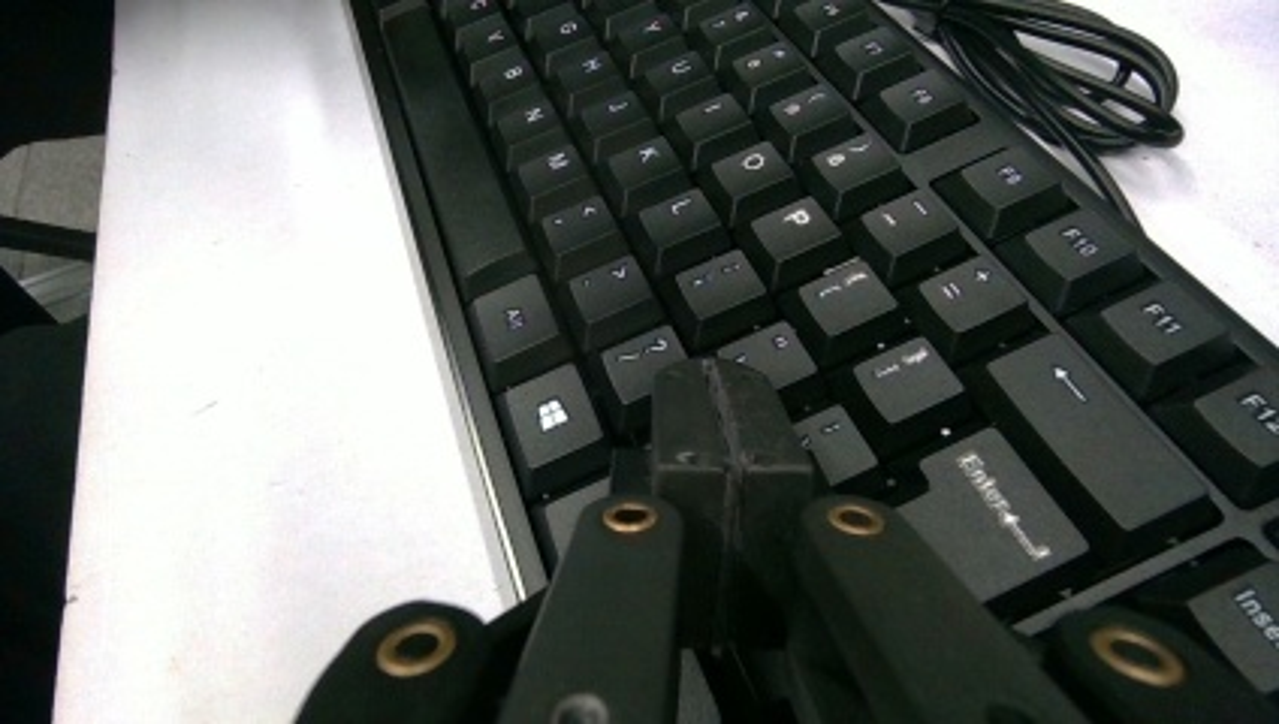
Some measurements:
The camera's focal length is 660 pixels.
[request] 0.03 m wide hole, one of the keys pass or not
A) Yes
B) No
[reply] A) Yes
